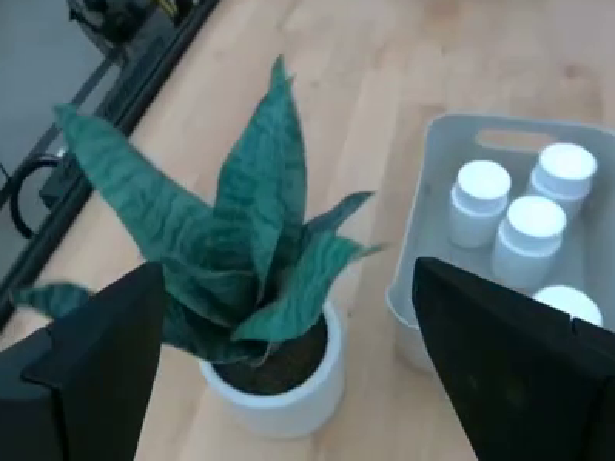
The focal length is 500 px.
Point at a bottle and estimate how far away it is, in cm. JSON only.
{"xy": [480, 188], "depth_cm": 35.9}
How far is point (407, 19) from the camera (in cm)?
61.6
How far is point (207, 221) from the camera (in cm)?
27.2
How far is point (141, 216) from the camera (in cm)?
25.9
